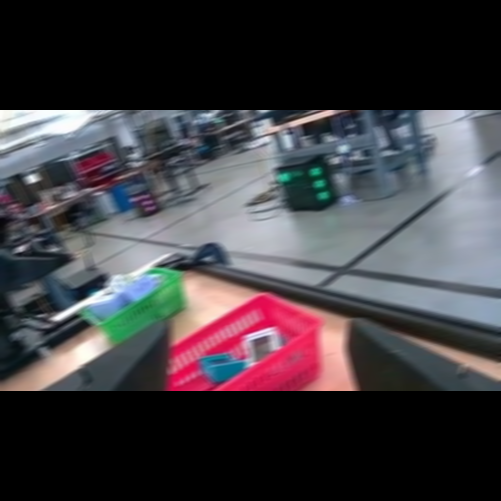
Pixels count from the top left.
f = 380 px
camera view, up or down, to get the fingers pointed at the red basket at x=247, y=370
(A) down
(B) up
A
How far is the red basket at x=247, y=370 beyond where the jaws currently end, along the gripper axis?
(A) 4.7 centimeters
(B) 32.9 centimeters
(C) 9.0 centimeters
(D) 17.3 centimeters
D
